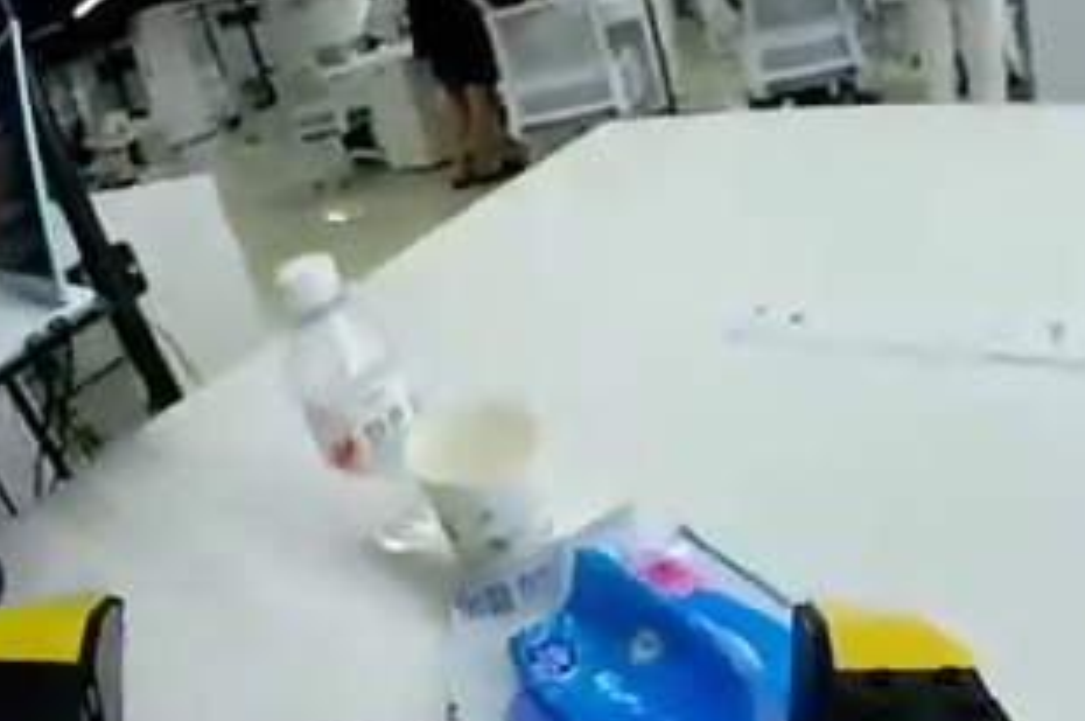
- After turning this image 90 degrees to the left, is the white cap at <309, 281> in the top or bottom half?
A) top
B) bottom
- B
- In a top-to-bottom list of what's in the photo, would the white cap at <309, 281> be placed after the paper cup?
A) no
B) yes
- A
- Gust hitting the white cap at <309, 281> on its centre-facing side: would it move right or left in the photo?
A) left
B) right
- A
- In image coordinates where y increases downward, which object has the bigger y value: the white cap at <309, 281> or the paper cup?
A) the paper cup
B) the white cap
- A
